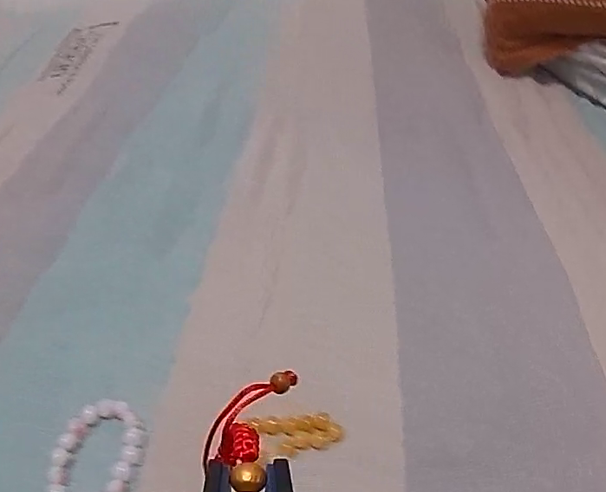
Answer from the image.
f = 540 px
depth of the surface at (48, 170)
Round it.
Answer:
Maybe 58 cm.
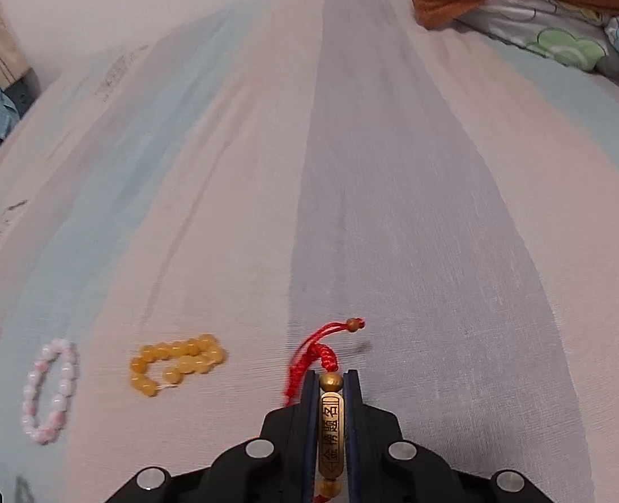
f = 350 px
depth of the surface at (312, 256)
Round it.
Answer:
Maybe 21 cm.
